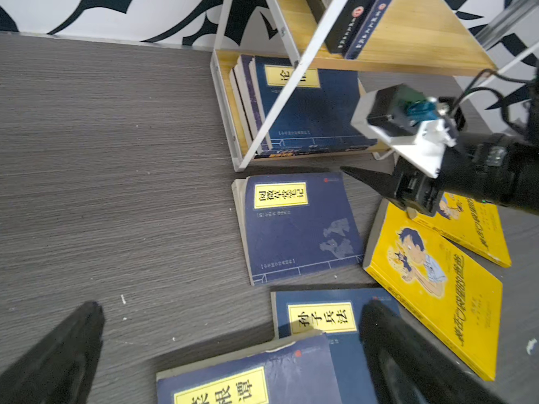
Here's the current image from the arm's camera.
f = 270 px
As viewed by the camera, the gripper fingers sit, relative to the navy book located at [275, 377], on the left.
from the camera's view, the navy book located at [275, 377] is, relative to the wooden board located at [419, 41], on the left.
The correct sideways move for the gripper to line up with the dark blue portrait book located at [294, 210] is to the right.
The sideways direction that takes the gripper away from the yellow cartoon book located at [435, 280] is left.
The vertical direction in the picture that takes the dark blue portrait book located at [294, 210] to the yellow cartoon book located at [435, 280] is down.
the on-screen vertical direction for getting the yellow cartoon book located at [435, 280] to the wooden board located at [419, 41] is up
In image terms, the vertical direction the navy book located at [275, 377] must move to reach the yellow cartoon book located at [435, 280] is up.
